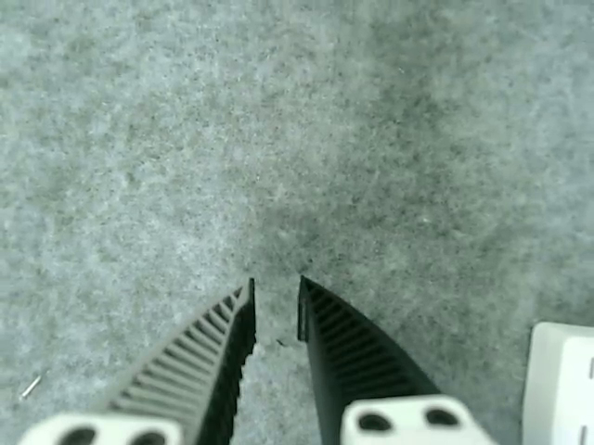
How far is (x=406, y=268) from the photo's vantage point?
0.15m

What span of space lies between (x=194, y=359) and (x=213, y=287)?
56mm

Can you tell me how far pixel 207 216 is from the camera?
0.479ft

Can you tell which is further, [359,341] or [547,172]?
[547,172]

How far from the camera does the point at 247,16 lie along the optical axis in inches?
5.84

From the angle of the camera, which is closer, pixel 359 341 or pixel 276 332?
pixel 359 341

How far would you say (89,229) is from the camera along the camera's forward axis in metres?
0.14

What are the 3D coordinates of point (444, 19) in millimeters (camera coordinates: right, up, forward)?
(53, 73, 151)

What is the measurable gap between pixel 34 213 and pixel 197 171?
57 mm

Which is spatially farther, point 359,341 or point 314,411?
point 314,411

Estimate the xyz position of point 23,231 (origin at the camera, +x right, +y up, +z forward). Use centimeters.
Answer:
(-9.2, -0.3, 14.3)

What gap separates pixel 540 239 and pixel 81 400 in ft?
0.56

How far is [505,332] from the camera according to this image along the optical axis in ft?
0.49

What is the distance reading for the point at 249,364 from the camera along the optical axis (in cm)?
14.6

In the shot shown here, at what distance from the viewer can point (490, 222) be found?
5.91 inches

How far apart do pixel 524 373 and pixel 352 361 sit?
0.09 m

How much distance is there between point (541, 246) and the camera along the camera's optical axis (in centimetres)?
15.1

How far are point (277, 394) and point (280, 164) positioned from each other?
8.0cm

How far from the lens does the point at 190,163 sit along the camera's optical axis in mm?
146

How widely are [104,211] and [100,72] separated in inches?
1.90

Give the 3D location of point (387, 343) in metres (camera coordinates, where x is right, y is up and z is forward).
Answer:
(0.022, -0.028, 0.098)
